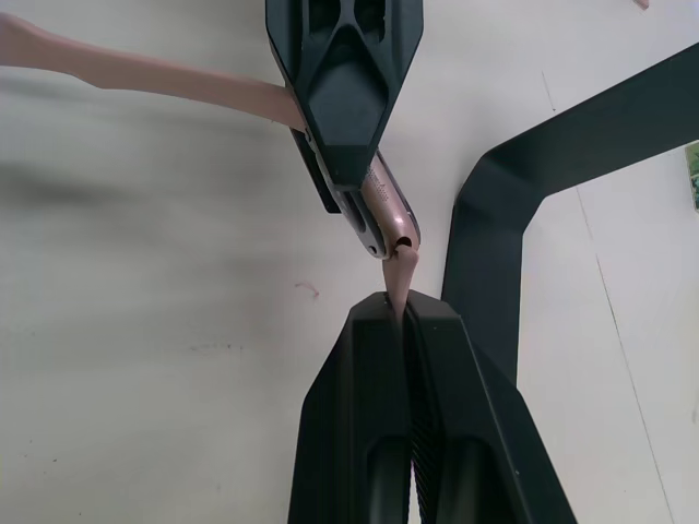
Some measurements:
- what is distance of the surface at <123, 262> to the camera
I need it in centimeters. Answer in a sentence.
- Looking through the camera, the surface at <123, 262> is about 14 centimeters away.
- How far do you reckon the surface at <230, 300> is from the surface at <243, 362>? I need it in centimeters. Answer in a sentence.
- The surface at <230, 300> and the surface at <243, 362> sit about 2 centimeters from each other.
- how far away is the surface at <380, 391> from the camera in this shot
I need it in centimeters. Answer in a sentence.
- The estimated depth of the surface at <380, 391> from the camera is 6 centimeters.
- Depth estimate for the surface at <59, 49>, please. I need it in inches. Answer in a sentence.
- The surface at <59, 49> lies at roughly 3 inches from the camera.
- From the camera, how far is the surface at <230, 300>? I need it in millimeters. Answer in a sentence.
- Along the camera's viewing axis, the surface at <230, 300> is 154 millimeters out.
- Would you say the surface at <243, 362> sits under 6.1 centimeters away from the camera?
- no
